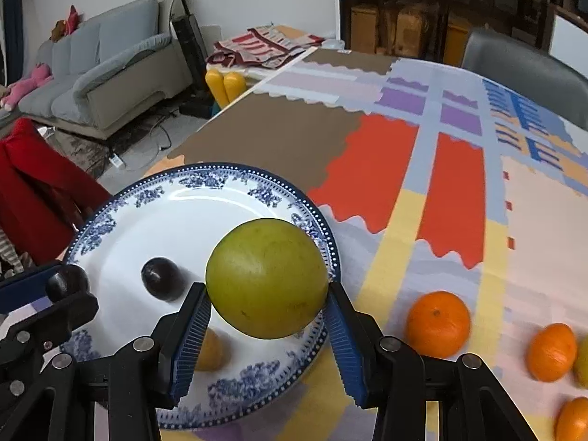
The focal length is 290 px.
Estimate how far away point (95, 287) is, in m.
0.193
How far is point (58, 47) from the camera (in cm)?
225.1
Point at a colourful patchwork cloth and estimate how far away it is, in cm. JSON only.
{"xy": [440, 178], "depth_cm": 24.2}
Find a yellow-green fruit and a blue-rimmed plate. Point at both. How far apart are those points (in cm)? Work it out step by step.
Yellow-green fruit: at (265, 278), depth ≈ 10.2 cm
Blue-rimmed plate: at (176, 212), depth ≈ 23.9 cm
Difference in the image plane ≈ 7.9 cm
Depth difference = 23.9 - 10.2 = 13.7 cm
Straight-line distance = √(difference in the image plane² + depth difference²) = √(7.9² + 13.7²) = 15.8 cm
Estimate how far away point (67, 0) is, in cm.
196.9
